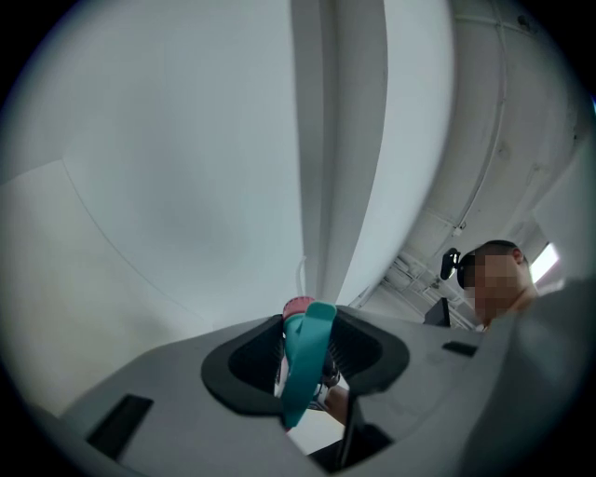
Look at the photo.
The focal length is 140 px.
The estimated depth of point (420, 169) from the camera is 58.5 centimeters.
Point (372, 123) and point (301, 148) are 19.9 centimeters apart.
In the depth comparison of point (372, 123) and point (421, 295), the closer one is point (372, 123).
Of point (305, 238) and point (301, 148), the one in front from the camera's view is point (301, 148).
